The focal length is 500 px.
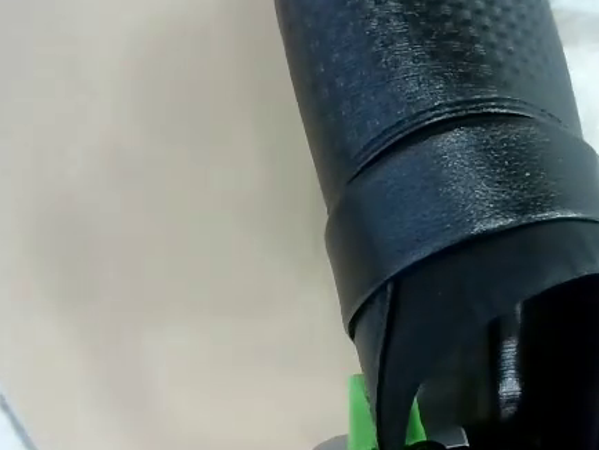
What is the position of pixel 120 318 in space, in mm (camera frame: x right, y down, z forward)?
(-147, 75, 389)

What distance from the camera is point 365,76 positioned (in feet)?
0.333

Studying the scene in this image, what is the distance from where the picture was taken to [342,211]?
10.3cm

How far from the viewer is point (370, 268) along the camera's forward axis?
9.5 centimetres

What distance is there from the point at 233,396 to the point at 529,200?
38.8cm

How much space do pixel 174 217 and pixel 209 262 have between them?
0.144 ft

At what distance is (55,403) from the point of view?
419 mm

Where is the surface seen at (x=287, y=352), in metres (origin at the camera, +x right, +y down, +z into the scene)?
(-0.011, 0.107, 0.411)

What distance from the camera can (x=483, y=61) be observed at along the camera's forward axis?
96mm

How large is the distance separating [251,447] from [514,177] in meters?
0.435

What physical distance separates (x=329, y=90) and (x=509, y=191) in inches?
1.77

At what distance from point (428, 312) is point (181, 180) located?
28.8 cm

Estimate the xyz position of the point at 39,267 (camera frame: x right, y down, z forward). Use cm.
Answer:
(-21.1, 3.2, 36.8)

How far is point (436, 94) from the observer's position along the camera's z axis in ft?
0.310

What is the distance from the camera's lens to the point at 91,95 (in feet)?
1.061

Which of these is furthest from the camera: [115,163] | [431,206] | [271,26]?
[115,163]

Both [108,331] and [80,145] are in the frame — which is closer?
[80,145]

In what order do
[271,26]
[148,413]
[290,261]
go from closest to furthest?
[271,26], [290,261], [148,413]

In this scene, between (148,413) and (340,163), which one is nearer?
(340,163)

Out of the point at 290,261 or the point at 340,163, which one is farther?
the point at 290,261

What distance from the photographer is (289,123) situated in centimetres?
34.1

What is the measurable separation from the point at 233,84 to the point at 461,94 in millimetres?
256

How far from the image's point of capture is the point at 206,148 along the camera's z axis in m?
0.344
